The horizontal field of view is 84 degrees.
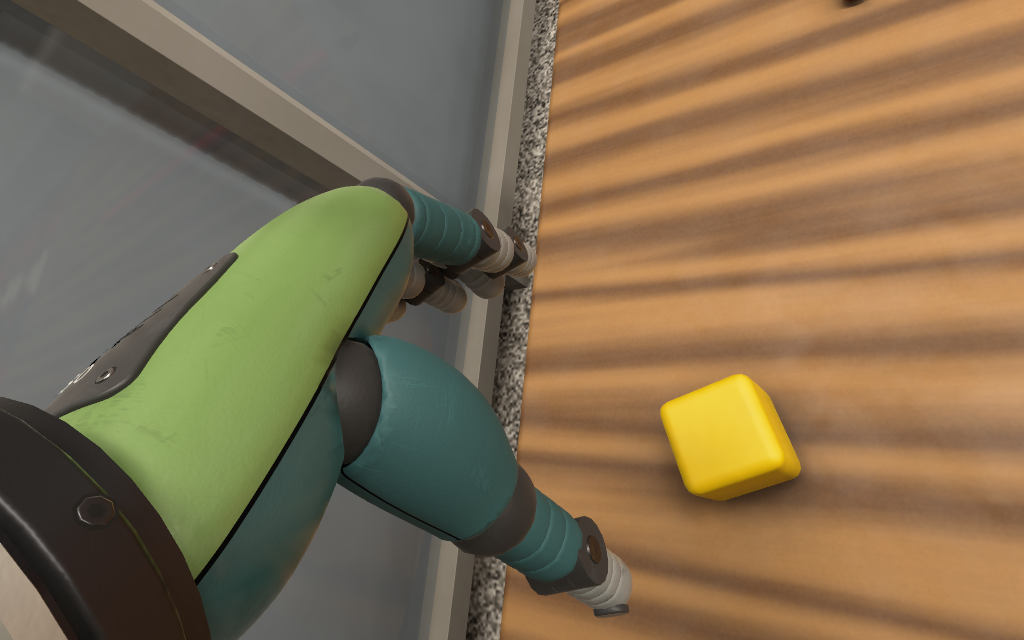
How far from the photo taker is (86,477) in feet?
0.196

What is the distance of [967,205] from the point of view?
0.351 metres

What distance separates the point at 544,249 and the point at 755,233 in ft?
0.619

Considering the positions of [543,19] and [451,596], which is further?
[543,19]

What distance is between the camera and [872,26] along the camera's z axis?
0.421 meters

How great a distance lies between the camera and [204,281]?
10.0 centimetres

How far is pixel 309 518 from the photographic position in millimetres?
83

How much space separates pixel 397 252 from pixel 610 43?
53.7 cm

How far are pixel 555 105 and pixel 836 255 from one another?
1.059ft

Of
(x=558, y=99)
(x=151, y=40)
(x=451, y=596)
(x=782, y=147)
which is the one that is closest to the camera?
(x=782, y=147)

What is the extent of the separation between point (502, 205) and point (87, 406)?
1442mm

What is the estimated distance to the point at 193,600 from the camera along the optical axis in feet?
0.216

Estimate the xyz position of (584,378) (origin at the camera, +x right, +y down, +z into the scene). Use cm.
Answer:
(5.9, 4.8, 46.9)

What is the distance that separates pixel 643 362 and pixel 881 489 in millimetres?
171

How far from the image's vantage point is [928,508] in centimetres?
31.6

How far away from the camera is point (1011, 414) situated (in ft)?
1.012

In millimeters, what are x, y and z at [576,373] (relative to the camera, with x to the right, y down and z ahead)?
(54, 44, 475)

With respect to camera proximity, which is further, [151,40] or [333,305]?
[151,40]

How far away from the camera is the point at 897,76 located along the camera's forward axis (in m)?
0.400

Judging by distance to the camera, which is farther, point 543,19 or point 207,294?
point 543,19

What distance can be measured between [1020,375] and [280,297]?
15.11 inches

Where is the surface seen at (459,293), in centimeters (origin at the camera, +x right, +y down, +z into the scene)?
(-2.1, -1.1, 23.0)

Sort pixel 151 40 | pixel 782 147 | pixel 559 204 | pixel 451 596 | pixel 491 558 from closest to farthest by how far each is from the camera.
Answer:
pixel 782 147, pixel 559 204, pixel 151 40, pixel 451 596, pixel 491 558
